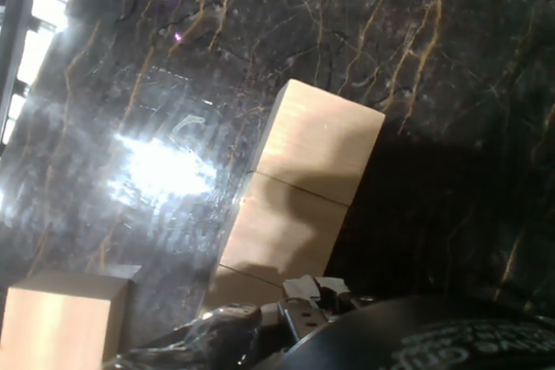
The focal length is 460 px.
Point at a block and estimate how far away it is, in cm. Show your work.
Position in the image: (65, 307)
Endpoints: (4, 318), (119, 329)
Apparent span = √((119 - 4)² + (329 - 318)²) = 116 px
True span ≈ 6.7 cm
Depth = focal length × true span / apparent span = 460 × 6.7 / 116 = 26.6 cm
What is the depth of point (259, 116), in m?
0.329
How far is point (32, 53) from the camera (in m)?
0.325
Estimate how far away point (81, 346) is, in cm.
26.8
